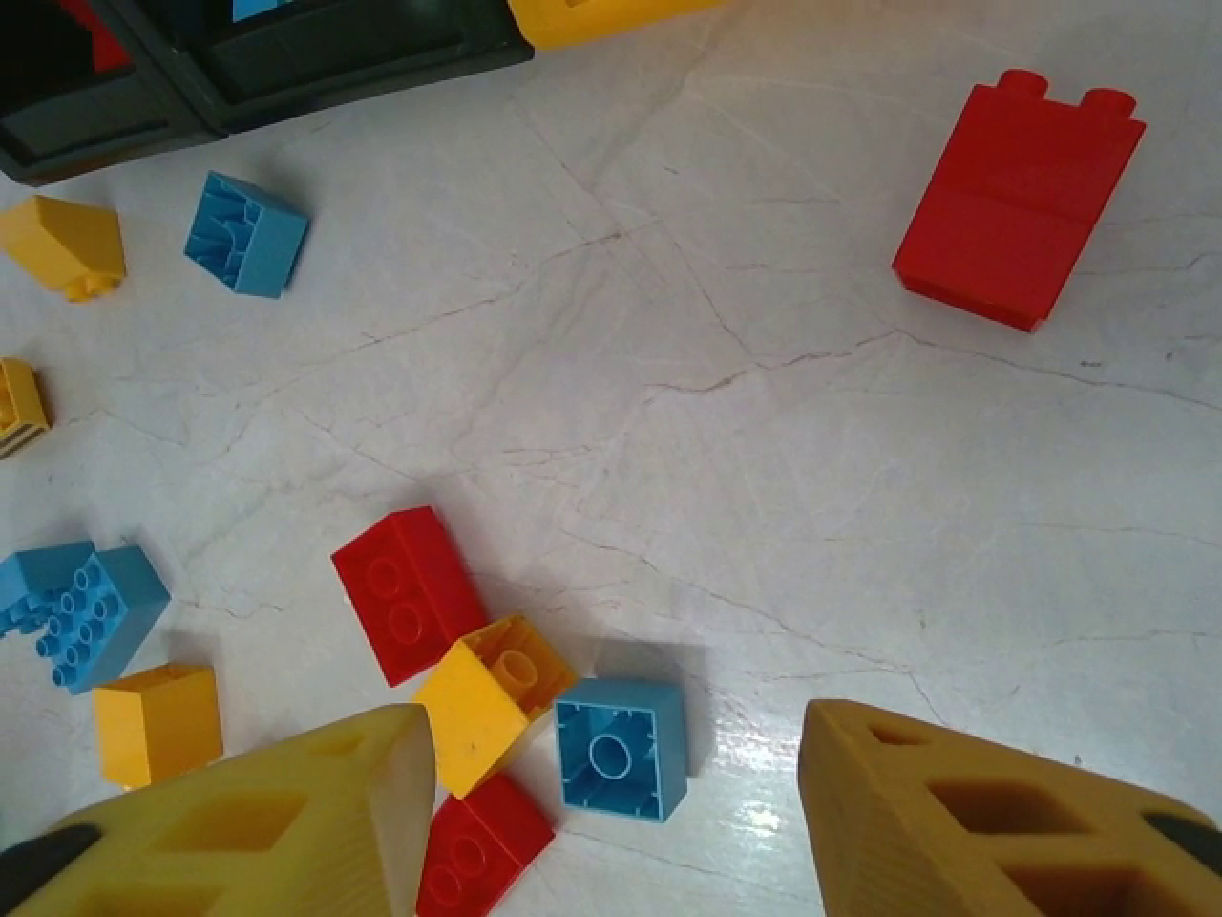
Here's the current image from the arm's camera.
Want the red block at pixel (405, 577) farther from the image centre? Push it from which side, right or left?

right

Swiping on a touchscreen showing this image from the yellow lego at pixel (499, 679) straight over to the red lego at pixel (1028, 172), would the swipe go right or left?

right

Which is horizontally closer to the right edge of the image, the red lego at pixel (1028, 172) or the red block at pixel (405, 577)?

the red lego

